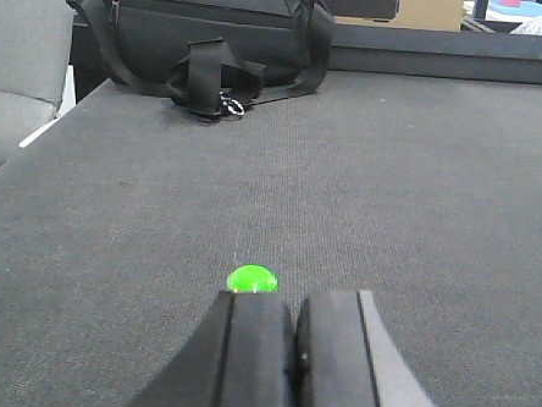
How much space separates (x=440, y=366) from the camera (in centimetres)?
34.4

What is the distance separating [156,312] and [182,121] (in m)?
0.372

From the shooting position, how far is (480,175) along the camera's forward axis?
0.604 metres

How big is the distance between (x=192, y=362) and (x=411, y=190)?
0.497 m

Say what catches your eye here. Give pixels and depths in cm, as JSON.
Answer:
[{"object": "black bag", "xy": [213, 22], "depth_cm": 81.4}, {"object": "conveyor", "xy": [457, 210], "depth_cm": 52.6}]

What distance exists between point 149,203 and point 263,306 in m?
0.426

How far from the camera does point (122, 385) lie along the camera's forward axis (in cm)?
32.3

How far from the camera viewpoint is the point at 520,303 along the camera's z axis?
40.5 centimetres

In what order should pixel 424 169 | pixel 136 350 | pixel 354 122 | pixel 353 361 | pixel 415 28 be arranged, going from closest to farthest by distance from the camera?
pixel 353 361 → pixel 136 350 → pixel 424 169 → pixel 354 122 → pixel 415 28

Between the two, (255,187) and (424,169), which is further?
(424,169)

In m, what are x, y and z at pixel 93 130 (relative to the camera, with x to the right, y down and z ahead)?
(-0.199, -0.083, 0.677)

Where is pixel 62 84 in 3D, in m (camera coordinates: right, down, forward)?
(-0.424, -0.242, 1.227)

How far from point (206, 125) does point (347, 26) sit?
1.203ft

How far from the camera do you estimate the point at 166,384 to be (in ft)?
0.272

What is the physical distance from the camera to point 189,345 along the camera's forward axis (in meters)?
0.092

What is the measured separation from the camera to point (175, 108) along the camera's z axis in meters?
0.758

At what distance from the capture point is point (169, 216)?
49.2 cm
